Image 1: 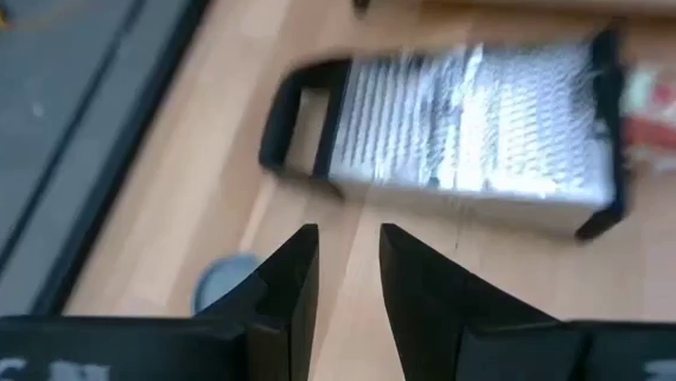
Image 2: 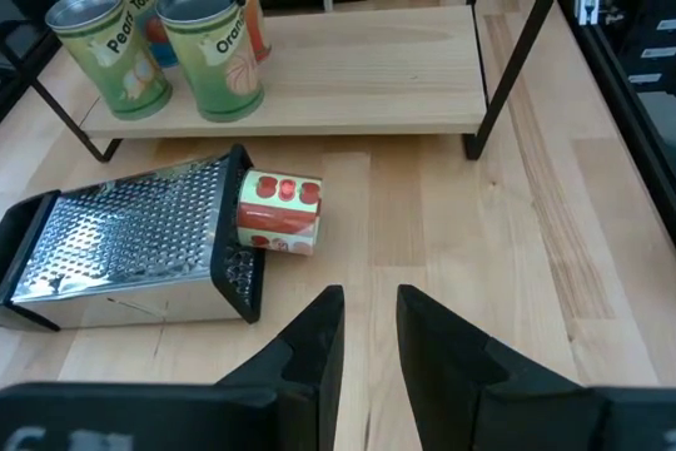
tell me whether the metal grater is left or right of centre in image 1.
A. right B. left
A. right
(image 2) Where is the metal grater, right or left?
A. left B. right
A. left
